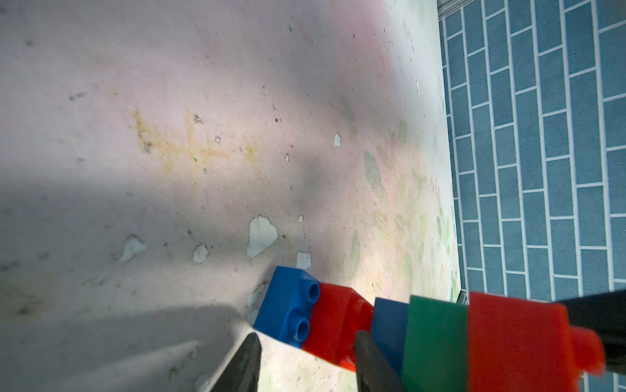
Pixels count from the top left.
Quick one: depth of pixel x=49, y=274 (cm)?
5.8 cm
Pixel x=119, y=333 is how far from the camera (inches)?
2.7 in
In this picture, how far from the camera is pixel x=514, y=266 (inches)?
22.8 in
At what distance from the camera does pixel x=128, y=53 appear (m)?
0.072 m
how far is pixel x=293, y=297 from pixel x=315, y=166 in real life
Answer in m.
0.076 m
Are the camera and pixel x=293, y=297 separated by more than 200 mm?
no
